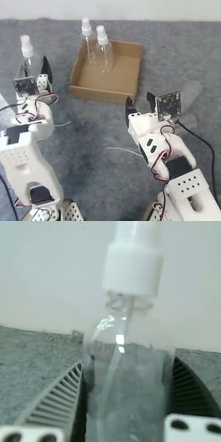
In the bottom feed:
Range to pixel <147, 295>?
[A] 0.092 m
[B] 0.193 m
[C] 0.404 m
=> A
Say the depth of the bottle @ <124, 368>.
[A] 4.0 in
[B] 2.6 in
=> A
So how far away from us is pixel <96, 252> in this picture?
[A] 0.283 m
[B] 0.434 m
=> B
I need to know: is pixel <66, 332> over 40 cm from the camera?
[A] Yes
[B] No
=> A
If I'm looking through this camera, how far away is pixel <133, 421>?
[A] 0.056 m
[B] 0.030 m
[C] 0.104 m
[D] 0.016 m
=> C
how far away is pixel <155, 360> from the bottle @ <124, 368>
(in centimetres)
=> 1.6 cm
